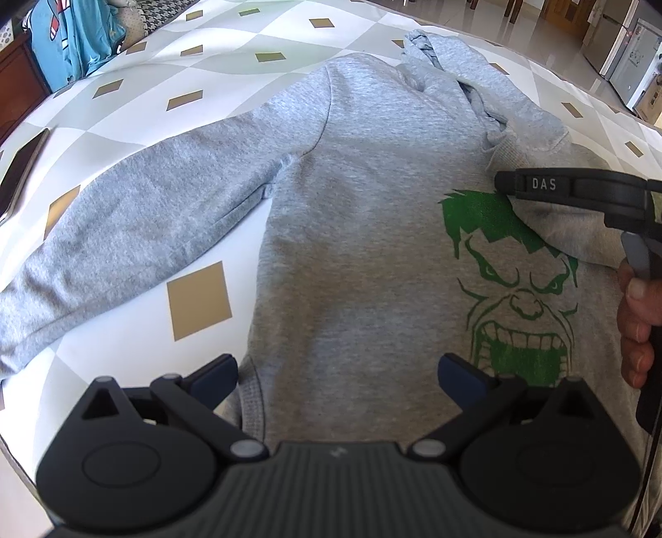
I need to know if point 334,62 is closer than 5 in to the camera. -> no
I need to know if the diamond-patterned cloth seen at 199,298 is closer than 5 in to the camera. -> no
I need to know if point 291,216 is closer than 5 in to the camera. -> no
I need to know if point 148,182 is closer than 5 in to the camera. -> no
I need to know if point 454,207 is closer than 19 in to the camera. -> yes
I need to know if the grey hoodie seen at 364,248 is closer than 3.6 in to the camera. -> no
